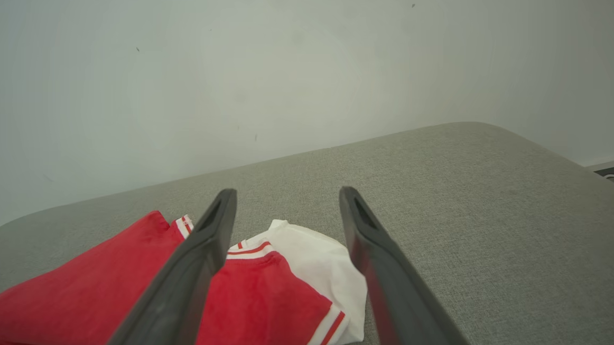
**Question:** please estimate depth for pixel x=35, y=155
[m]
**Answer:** 0.587

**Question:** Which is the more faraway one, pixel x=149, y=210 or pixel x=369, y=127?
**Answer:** pixel x=369, y=127

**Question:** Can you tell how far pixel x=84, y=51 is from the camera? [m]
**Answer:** 0.493

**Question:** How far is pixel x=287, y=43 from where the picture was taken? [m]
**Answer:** 0.513

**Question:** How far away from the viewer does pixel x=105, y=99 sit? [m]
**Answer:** 0.539

